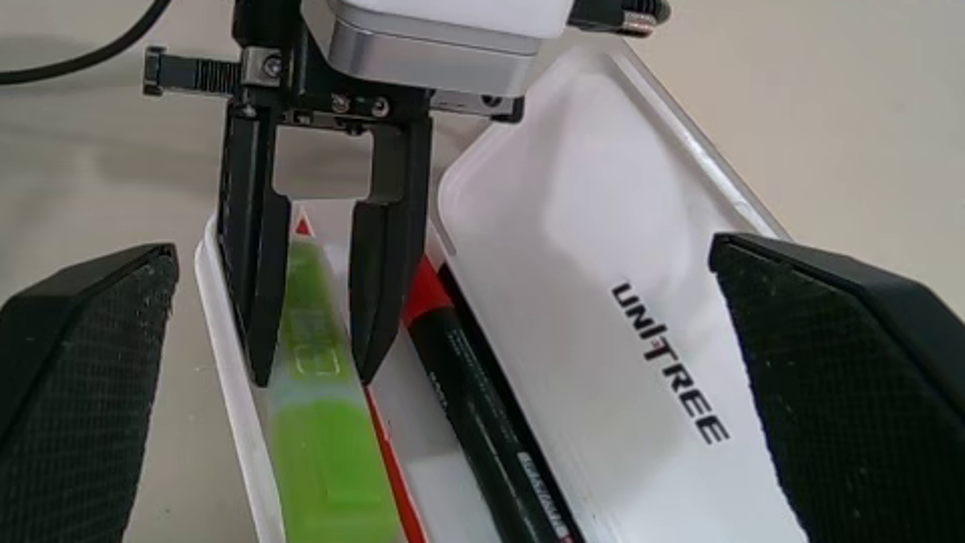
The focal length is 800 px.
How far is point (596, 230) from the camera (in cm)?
24.9
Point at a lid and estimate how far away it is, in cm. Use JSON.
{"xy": [586, 210], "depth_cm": 25.3}
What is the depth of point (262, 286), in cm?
19.6
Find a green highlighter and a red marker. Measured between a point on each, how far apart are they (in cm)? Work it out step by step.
Green highlighter: pixel (326, 459), depth ≈ 18.1 cm
Red marker: pixel (537, 535), depth ≈ 21.0 cm
Gap in the image plane ≈ 6.1 cm
Depth gap = 21.0 - 18.1 = 2.9 cm
Distance = √(gap in the image plane² + depth gap²) = √(6.1² + 2.9²) = 6.8 cm
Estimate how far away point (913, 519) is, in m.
0.065
